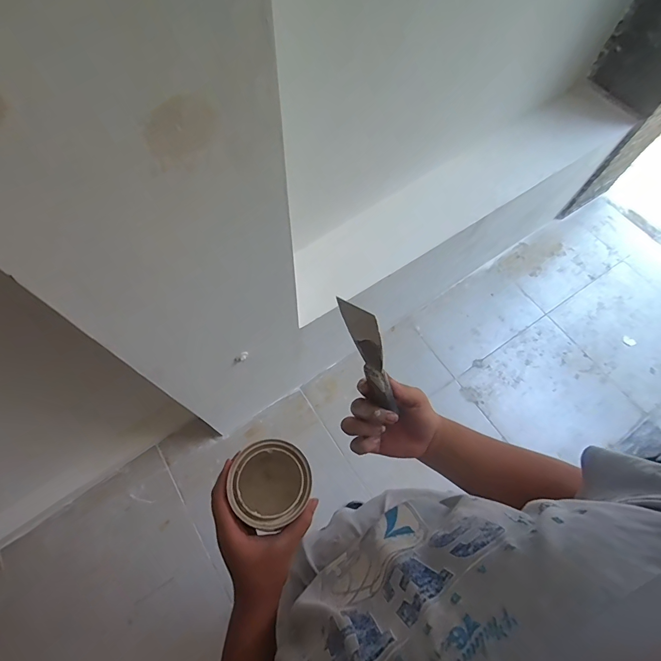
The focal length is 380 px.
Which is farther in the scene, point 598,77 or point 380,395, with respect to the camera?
point 598,77

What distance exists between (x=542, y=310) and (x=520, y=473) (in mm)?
1635

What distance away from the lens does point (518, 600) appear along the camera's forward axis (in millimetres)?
218

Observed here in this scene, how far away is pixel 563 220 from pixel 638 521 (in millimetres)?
2183

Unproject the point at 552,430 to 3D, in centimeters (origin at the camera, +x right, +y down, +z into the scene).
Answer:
(91.2, 41.1, 155.6)

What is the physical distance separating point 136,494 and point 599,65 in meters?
2.571

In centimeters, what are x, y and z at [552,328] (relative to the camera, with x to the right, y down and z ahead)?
(106.3, -1.0, 181.5)

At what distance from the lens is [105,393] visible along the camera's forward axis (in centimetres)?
144.9

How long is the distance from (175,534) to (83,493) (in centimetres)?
39.5

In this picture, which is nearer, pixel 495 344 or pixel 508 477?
pixel 508 477

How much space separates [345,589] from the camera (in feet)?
1.206

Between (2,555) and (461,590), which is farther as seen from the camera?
(2,555)

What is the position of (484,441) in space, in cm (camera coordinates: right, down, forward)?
(19.7, 14.2, 48.6)

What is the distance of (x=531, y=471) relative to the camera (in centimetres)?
45.7

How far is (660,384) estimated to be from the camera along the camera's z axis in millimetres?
1636

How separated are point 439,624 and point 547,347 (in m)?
1.783

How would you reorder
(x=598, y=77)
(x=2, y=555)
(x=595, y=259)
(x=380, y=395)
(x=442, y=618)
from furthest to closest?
(x=595, y=259)
(x=598, y=77)
(x=2, y=555)
(x=380, y=395)
(x=442, y=618)

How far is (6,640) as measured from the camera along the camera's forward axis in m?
1.268

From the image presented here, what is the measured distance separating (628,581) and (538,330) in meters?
1.795

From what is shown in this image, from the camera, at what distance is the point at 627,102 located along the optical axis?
1.622 metres

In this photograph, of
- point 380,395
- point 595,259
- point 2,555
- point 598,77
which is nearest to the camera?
point 380,395

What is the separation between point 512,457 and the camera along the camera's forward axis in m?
0.471

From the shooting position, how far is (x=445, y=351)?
5.738 ft
